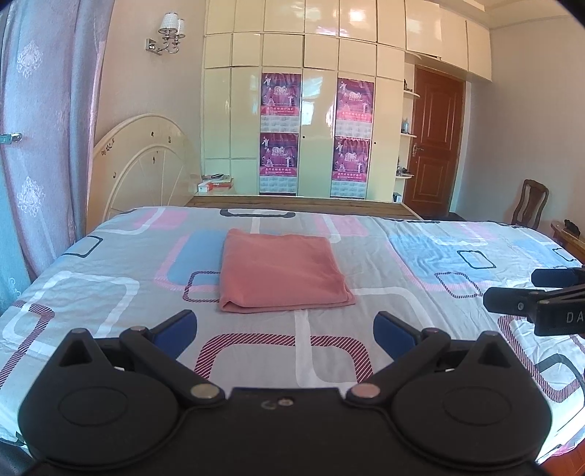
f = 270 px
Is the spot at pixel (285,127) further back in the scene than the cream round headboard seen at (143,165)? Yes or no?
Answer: Yes.
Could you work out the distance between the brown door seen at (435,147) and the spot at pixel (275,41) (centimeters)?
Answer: 235.7 cm.
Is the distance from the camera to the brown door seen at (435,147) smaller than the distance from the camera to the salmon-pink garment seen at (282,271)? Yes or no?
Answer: No.
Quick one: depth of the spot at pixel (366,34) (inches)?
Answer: 80.0 in.
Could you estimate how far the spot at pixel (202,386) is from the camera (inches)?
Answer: 2.4 in.
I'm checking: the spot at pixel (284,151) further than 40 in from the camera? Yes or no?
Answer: Yes.
